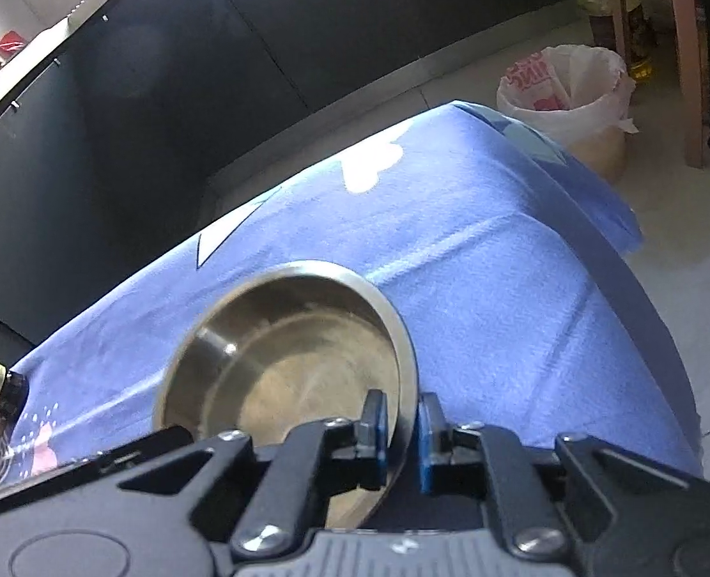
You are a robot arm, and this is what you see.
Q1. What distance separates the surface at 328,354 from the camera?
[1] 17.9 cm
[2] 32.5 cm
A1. [1]

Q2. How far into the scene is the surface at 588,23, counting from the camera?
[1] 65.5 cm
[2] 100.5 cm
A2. [2]

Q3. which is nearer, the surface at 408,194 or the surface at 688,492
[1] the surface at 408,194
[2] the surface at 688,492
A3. [2]

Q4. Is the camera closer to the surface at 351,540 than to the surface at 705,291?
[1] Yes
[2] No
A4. [1]

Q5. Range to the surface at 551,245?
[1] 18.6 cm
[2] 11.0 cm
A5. [1]

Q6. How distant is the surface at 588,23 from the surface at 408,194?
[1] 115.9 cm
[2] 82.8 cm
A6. [1]

